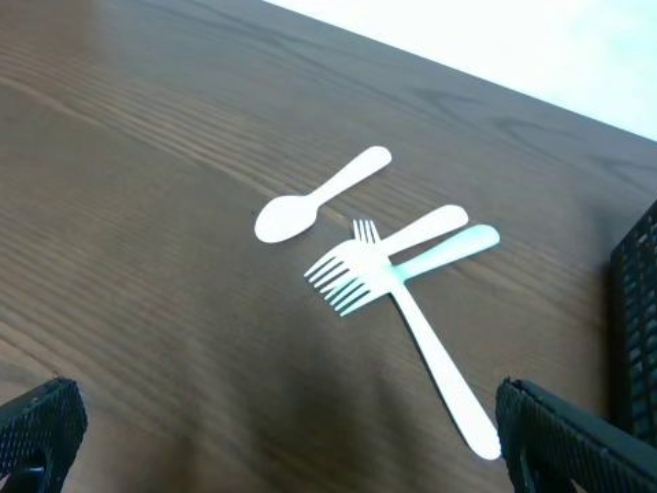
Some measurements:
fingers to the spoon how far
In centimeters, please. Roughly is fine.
25 cm

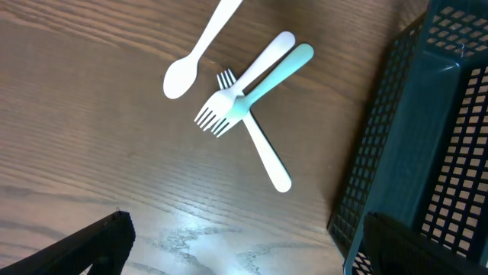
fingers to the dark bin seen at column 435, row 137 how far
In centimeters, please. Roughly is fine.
32 cm

